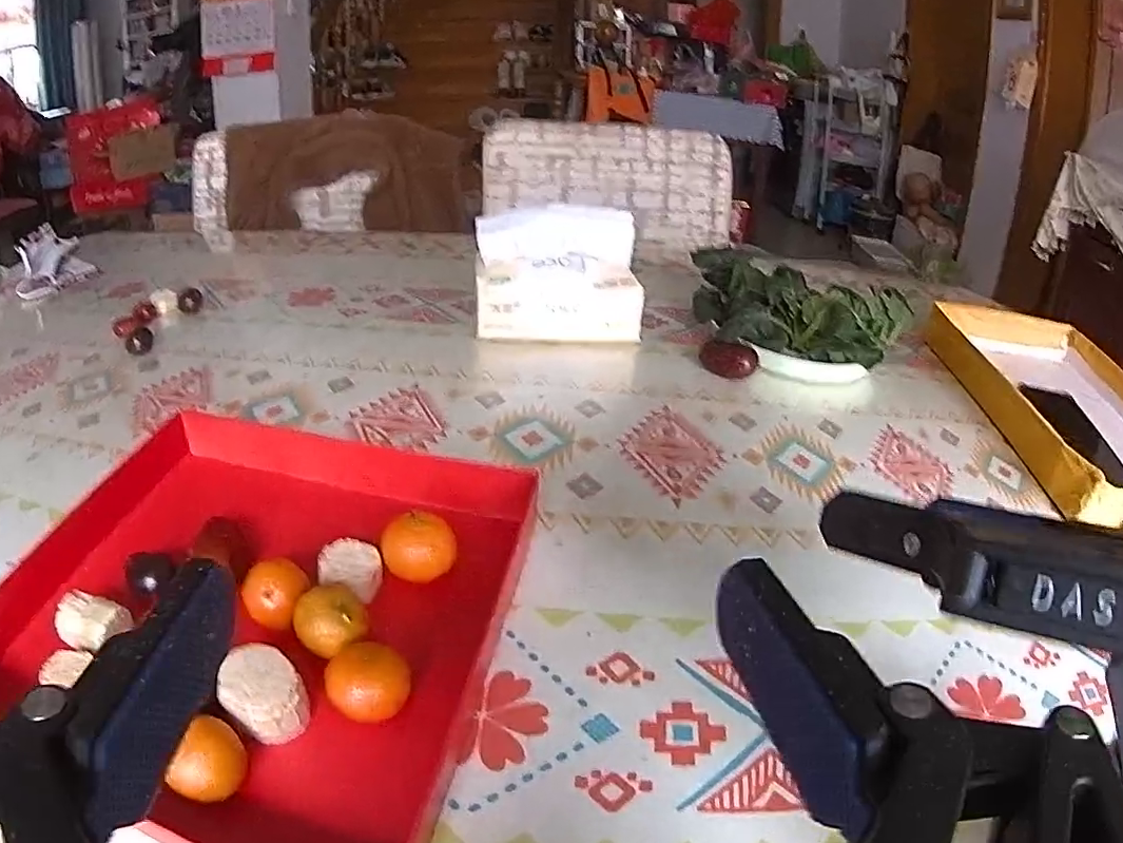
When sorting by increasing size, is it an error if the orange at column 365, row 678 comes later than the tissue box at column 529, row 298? Yes.
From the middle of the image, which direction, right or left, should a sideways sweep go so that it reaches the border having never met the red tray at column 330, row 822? Right.
